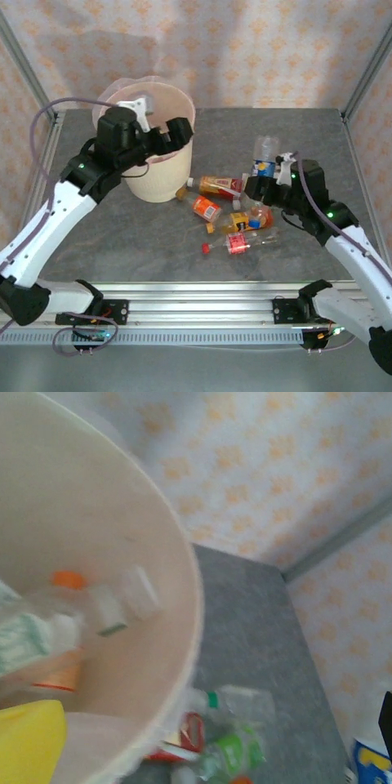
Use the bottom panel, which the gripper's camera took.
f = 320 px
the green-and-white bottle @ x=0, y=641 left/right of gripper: Left
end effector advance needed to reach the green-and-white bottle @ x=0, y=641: 10 cm
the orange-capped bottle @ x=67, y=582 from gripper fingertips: 27 cm
